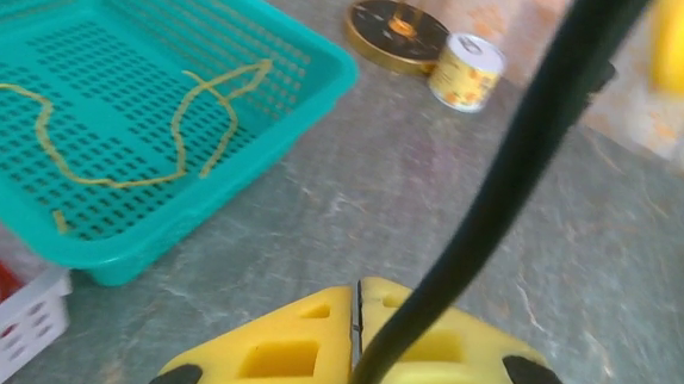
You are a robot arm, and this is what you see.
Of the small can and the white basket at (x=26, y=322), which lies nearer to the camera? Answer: The white basket is closer.
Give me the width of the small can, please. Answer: My estimate is 7.1 centimeters.
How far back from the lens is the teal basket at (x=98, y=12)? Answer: Around 49.9 centimeters.
